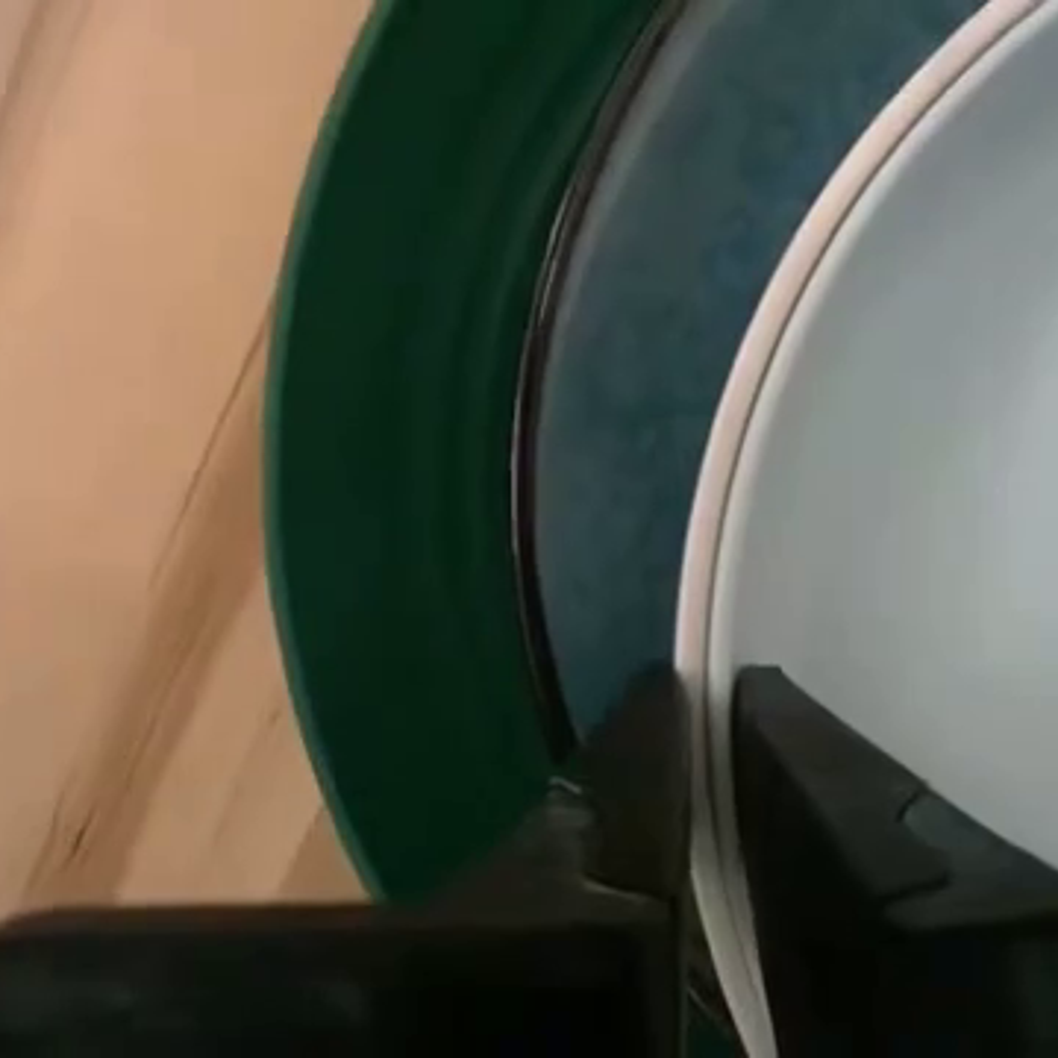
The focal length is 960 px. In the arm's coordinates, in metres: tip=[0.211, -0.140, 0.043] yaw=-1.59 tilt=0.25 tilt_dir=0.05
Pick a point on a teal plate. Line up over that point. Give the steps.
Teal plate: at (624, 386)
Where the gripper would land: (691, 622)
Gap right in the image ≈ -0.011 m
Gap up in the image ≈ 0.038 m
Image right, in the arm's axes = (cos(yaw), sin(yaw)) = (cos(-1.59), sin(-1.59)) = (-0.019, -1.000)
Image up, in the arm's axes = (-sin(yaw), cos(yaw)) = (1.000, -0.019)
Move = gap right × image right + gap up × image up = -0.011 × (-0.019, -1.000) + 0.038 × (1.000, -0.019) = (0.038, 0.010) m
Goal = tip + move = (0.211, -0.140) + (0.038, 0.010) = (0.249, -0.130) m
Distance to move = √(0.038² + 0.010²) = 0.039 m
Lined up before moving (within 0.02 m)? 0.039 ≥ 0.02, so no
